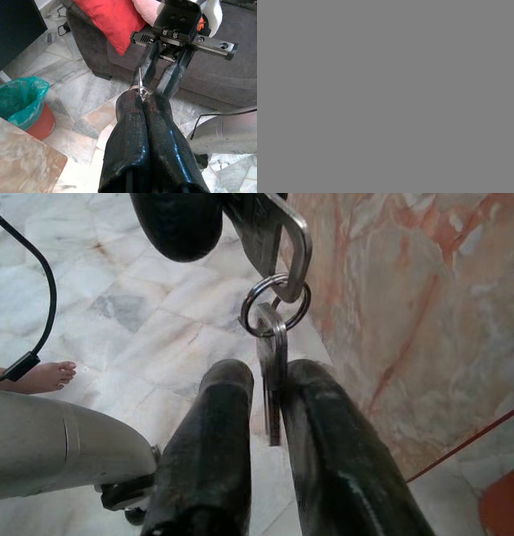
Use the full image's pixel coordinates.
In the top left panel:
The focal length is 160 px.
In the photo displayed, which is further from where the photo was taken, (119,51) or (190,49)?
(119,51)

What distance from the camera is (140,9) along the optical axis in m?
0.625

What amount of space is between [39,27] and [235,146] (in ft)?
3.810

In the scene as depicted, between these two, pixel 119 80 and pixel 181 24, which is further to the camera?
pixel 119 80

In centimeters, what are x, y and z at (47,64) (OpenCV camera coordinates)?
(-61.0, -24.6, 117.9)

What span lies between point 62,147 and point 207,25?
3.036 feet

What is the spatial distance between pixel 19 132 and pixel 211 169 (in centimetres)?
88.7

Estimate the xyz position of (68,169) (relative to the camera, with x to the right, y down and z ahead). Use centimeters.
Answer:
(-31.8, 37.2, 82.9)

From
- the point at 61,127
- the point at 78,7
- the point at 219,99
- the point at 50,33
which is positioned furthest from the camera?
the point at 50,33

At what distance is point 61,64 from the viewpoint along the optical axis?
3.888 feet

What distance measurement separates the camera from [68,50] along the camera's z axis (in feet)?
4.136

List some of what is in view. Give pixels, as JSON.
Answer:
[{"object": "key ring", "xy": [140, 85]}]

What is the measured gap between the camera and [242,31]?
68.3cm

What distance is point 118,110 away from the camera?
80 mm

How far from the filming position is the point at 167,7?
0.150 m

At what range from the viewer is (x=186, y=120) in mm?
977

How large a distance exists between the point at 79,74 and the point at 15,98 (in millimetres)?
434

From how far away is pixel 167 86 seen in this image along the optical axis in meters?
0.141
